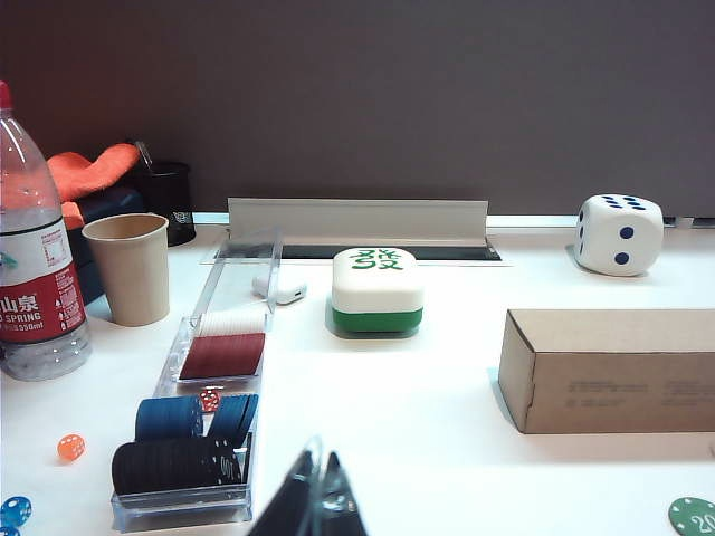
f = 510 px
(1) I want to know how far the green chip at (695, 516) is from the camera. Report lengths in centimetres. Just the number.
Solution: 29.6
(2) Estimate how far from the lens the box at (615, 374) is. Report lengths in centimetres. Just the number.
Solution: 34.6
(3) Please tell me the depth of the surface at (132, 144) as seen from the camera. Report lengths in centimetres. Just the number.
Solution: 70.3
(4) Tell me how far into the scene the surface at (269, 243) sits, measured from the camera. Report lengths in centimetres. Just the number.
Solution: 69.0
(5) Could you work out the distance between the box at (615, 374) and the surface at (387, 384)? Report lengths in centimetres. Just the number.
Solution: 16.8
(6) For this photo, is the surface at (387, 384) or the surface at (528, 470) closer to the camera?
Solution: surface at (528, 470)
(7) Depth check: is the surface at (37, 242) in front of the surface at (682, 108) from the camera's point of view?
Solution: Yes
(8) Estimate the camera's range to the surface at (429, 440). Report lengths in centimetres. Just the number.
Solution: 35.5
